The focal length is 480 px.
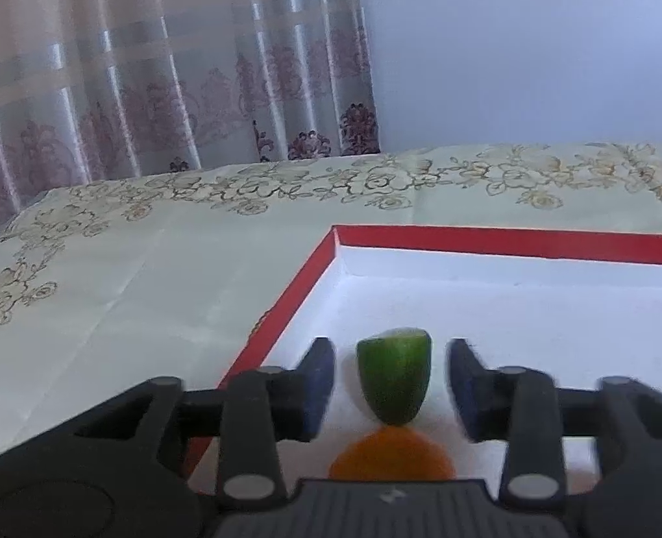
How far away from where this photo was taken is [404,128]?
45.50 inches

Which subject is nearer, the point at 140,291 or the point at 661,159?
the point at 140,291

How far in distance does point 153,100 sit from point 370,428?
74.5 cm

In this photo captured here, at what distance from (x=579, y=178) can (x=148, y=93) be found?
0.70 metres

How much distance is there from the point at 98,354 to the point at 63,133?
52.5 cm

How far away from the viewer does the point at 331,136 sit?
1.13 meters

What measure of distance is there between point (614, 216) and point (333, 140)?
893 mm

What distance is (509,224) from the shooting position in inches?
12.90

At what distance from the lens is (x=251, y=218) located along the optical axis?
39.8 cm

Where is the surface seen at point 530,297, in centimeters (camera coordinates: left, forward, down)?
(-11.0, 25.4, 1.7)

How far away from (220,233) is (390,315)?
0.17m

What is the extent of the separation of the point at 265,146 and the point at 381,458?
3.181ft

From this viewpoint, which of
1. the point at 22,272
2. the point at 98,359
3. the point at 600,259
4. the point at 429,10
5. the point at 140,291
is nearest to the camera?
the point at 600,259

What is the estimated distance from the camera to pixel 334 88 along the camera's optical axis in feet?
3.77

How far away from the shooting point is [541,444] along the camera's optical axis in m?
0.07

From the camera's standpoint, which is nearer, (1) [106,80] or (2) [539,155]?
(2) [539,155]

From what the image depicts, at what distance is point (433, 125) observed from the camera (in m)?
1.10

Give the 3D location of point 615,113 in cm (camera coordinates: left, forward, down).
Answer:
(-57.4, 82.8, -31.4)

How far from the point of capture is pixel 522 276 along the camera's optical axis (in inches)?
10.32

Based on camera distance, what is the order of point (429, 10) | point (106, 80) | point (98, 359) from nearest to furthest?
1. point (98, 359)
2. point (106, 80)
3. point (429, 10)

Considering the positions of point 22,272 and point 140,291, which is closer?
point 140,291

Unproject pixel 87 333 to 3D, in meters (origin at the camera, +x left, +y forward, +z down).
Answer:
(0.166, 0.297, 0.045)

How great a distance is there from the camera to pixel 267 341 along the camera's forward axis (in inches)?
9.05
